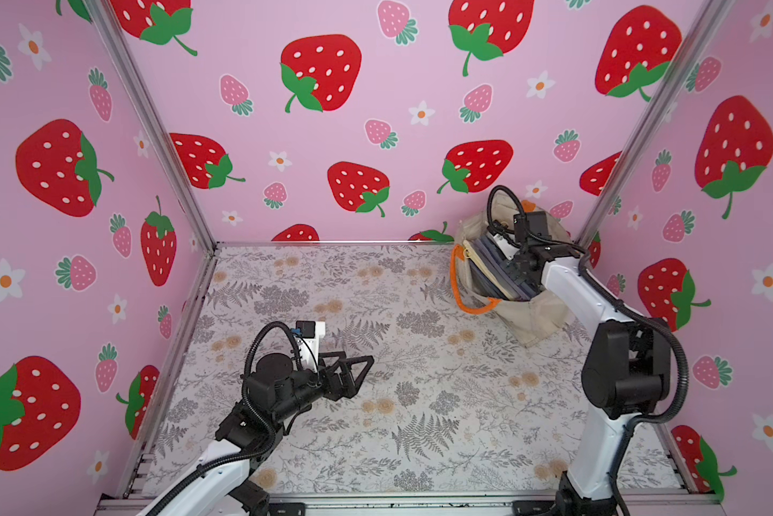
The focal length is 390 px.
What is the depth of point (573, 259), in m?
0.684
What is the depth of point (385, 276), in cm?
116.3
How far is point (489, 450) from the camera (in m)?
0.848
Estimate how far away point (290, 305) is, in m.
1.093
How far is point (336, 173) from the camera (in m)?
1.080
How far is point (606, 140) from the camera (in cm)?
101.5
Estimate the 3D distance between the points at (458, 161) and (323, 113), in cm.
37.2
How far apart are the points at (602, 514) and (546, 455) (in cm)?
18.1
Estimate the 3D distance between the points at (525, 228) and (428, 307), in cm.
39.9
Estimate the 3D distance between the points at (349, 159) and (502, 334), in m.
0.623
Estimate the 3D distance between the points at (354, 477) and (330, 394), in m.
0.245
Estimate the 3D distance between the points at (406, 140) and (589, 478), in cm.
82.5
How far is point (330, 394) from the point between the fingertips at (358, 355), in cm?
10.6
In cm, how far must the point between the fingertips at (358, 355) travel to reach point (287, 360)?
18.4
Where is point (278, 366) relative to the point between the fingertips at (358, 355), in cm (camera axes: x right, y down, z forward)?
-11.7, -1.3, -16.0
